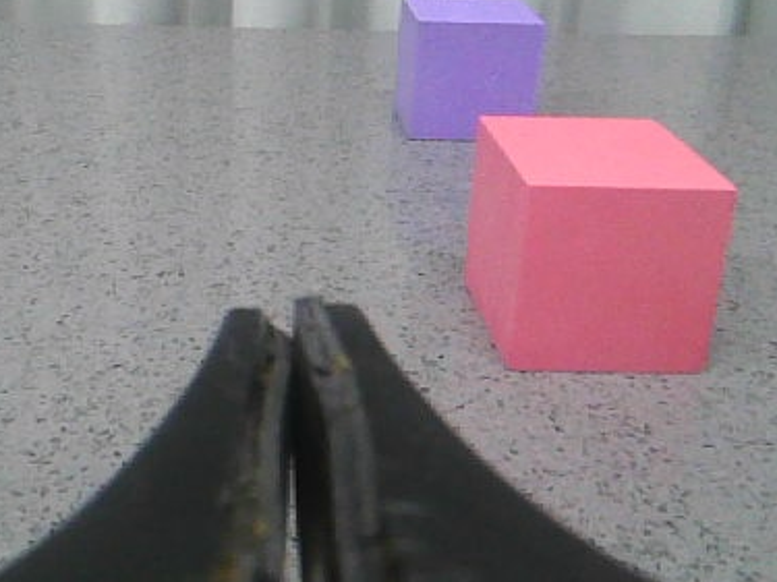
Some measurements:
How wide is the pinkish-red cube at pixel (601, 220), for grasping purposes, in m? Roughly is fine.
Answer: 0.08 m
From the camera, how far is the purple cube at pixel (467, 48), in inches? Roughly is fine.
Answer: 19 in
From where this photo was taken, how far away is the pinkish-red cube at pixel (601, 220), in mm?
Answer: 289 mm
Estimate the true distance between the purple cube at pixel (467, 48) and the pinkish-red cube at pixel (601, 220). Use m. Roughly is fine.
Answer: 0.20 m
